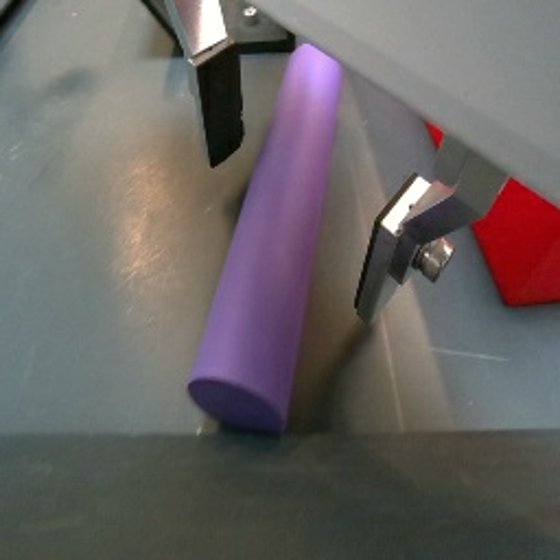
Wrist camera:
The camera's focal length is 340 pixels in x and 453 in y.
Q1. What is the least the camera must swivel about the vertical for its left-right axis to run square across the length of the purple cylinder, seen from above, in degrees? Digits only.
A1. 15

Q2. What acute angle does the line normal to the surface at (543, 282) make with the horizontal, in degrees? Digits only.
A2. 1

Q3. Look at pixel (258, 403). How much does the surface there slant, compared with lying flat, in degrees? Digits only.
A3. 86

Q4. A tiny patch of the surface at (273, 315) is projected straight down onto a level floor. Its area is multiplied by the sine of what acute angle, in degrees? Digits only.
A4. 62

